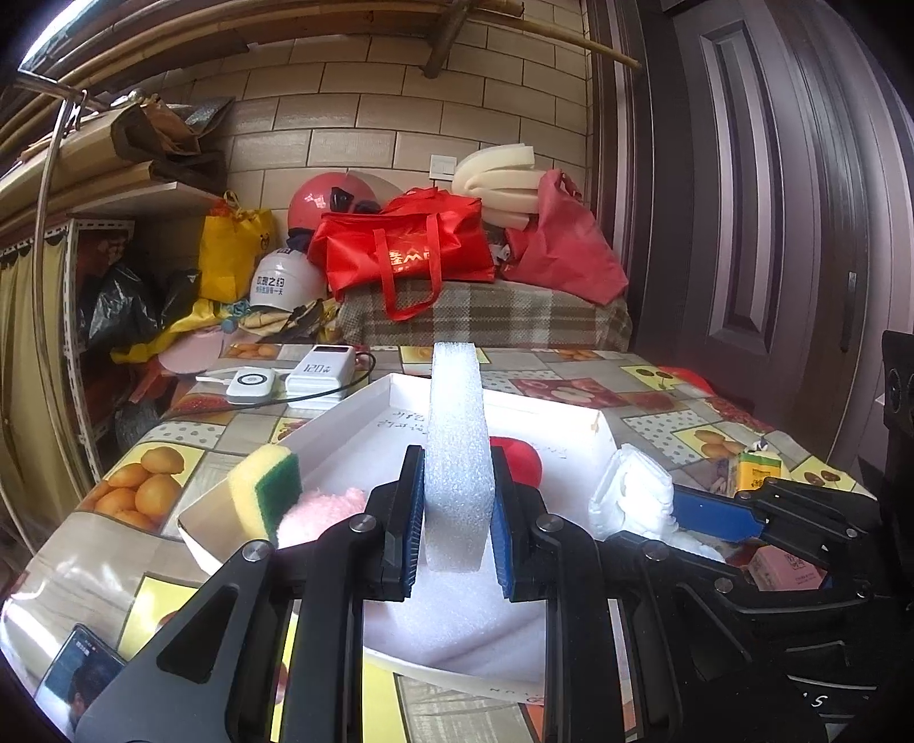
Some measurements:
1. Which way, right or left, would the white charger travel in the picture if someone kicked it straight at the red ball at 517,455?
A) right B) left
A)
2. If the white foam block at 457,452 slides right in the image, does the sideways gap between it and the white charger get smaller?
A) yes B) no
B)
3. If this image loads line by line from the bottom up, which of the power bank or the pink fluffy ball at 320,509 appears on screen first?
A) the power bank B) the pink fluffy ball
B)
4. To swap the places of the power bank and the red ball at 517,455, which way in the image must the power bank move, right or left?
A) right B) left
A)
5. If the goal is to get the yellow-green sponge farther from the photo's vertical midline, should I tap its right or left side?
A) right B) left
A)
6. If detections are sorted by top-left-origin y in descending order, which comes first, the power bank or the pink fluffy ball at 320,509?
A) the pink fluffy ball B) the power bank
A)
